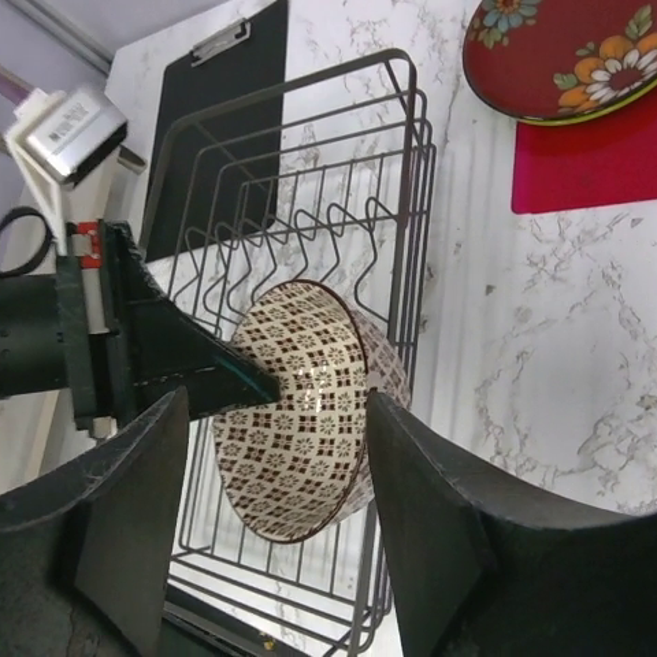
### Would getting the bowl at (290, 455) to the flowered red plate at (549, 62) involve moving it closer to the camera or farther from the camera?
farther

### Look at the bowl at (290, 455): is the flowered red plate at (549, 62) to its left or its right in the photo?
right

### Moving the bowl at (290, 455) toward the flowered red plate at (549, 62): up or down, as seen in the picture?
up

